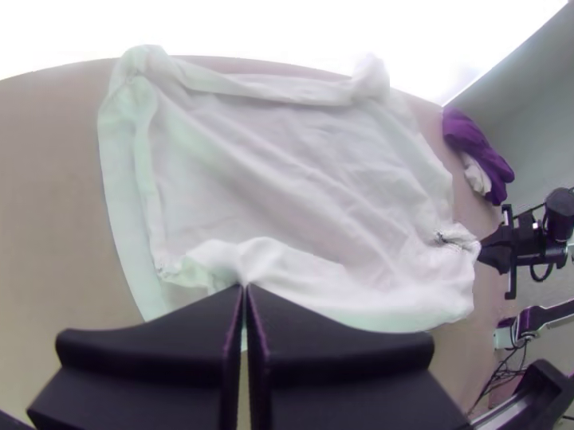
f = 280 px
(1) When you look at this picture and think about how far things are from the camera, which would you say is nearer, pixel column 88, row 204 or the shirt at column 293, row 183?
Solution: Pixel column 88, row 204
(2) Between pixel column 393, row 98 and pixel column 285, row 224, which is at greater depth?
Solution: Pixel column 393, row 98
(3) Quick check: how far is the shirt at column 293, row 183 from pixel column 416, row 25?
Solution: 27.1 inches
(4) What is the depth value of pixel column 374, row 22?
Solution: 22.0 inches
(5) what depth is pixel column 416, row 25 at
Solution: 23.3 inches
